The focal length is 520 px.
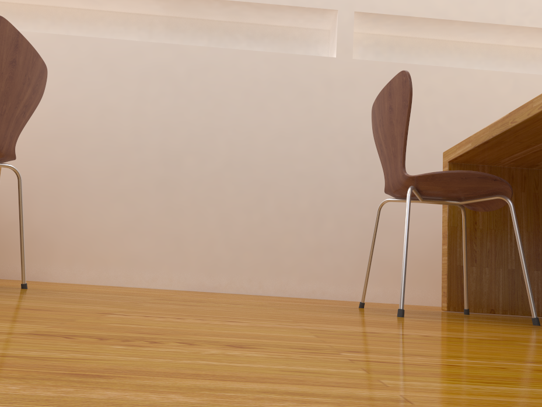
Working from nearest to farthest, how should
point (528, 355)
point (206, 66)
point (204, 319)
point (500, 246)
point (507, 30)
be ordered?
point (528, 355) → point (204, 319) → point (500, 246) → point (206, 66) → point (507, 30)

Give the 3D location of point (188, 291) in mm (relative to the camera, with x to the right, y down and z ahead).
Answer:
(-367, 392, 2301)

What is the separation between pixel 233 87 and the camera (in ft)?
8.41

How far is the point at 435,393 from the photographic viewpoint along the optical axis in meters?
0.36

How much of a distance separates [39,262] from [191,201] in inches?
29.6

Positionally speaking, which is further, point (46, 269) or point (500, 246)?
point (46, 269)

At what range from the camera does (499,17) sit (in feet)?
8.94

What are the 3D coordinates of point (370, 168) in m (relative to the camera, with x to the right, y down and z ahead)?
(0.49, -0.17, 2.56)

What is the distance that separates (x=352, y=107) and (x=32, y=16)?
70.2 inches

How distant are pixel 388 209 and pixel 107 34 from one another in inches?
69.3

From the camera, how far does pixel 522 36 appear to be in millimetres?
2834

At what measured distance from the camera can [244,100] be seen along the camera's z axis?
8.39ft

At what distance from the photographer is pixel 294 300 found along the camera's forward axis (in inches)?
81.3

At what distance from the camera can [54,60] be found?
2.52m

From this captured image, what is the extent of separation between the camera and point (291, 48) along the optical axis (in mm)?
2849

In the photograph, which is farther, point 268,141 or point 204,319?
point 268,141

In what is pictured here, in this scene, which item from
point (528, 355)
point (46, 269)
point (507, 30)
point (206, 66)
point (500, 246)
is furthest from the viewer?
point (507, 30)

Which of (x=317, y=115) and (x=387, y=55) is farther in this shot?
(x=387, y=55)

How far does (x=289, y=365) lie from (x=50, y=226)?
2.22 metres

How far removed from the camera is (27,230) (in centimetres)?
239

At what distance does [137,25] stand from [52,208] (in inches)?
43.5

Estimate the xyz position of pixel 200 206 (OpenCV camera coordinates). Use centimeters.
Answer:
(-34, 1, 247)

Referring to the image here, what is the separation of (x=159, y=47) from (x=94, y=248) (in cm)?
104
